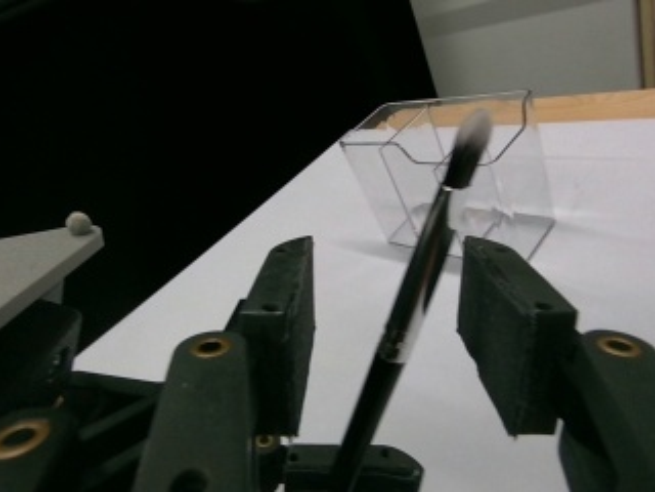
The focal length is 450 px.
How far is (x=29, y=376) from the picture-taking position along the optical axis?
0.381 ft

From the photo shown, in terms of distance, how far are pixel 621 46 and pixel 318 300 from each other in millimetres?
1333

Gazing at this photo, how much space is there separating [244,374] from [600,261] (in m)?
0.273

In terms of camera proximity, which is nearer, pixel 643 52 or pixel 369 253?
pixel 369 253

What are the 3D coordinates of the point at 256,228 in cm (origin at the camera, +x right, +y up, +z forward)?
(-8.1, 2.0, 52.5)

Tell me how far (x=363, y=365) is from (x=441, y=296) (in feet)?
0.239

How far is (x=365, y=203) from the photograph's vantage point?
45.7 centimetres

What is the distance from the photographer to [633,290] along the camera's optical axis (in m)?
0.242

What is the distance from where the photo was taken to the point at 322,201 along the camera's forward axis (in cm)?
50.5

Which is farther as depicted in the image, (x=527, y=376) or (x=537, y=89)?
(x=537, y=89)

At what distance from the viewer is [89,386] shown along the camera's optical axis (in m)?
0.142

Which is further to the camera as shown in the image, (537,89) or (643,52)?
(537,89)

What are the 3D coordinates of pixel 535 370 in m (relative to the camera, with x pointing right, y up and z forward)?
(0.035, -0.021, 0.072)

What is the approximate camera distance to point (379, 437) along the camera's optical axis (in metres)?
0.245

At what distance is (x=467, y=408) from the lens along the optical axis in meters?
0.234

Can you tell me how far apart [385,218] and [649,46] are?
4.225 feet

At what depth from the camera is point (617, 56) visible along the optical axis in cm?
122.7

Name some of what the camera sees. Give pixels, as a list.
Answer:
- brush (420, 277)
